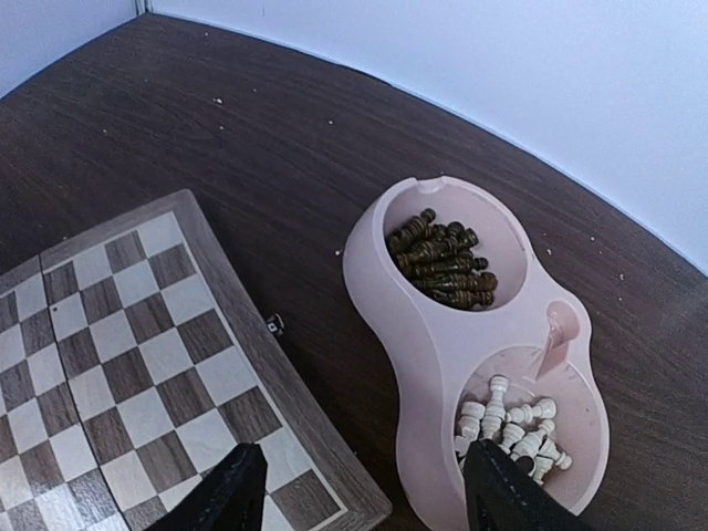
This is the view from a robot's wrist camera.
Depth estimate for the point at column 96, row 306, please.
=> around 21.9 cm
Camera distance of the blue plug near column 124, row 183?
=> blue plug not found
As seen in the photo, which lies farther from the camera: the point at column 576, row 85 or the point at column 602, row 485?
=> the point at column 576, row 85
